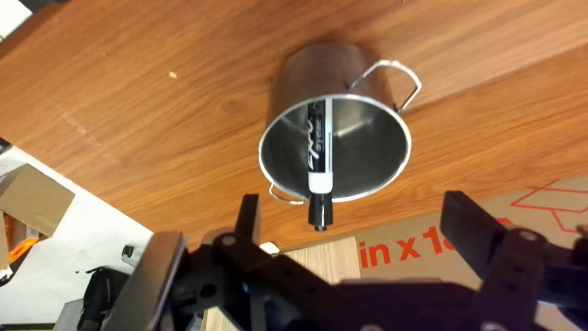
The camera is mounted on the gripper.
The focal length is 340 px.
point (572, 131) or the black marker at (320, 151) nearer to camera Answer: black marker at (320, 151)
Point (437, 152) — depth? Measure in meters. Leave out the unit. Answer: 0.304
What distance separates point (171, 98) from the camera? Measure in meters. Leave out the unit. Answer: 0.272
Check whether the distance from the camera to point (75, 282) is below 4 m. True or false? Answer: True
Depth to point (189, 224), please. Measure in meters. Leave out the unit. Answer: 0.416
